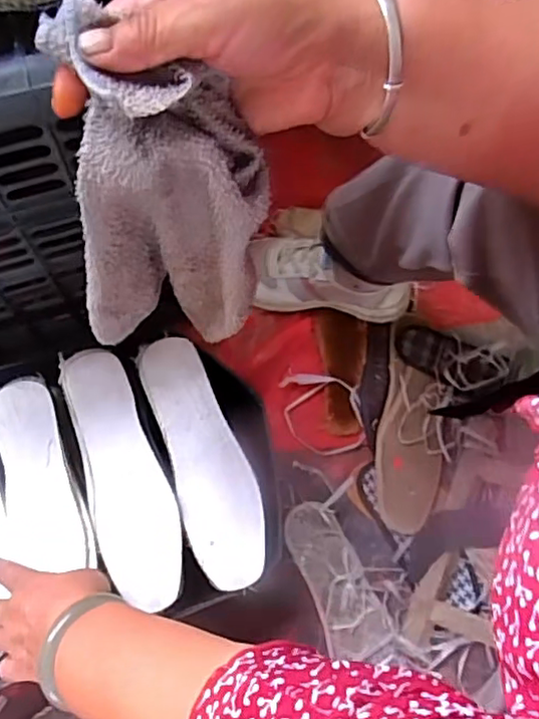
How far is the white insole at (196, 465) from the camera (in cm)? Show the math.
Edge pixels: (171, 337), (246, 588)
Real span: about 24.2 cm
Apparent span = sqrt((246 - 171)^2 + (588 - 337)^2) = 262 px
Focal length: about 620 px
Depth = focal length * real span / apparent span = 620 * 24.2 / 262 = 57.3 cm
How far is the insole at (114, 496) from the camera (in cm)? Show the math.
Edge pixels: (96, 349), (157, 612)
Real span: about 24.5 cm
Apparent span = sqrt((157 - 96)^2 + (612 - 349)^2) = 270 px
Depth = focal length * real span / apparent span = 620 * 24.5 / 270 = 56.3 cm
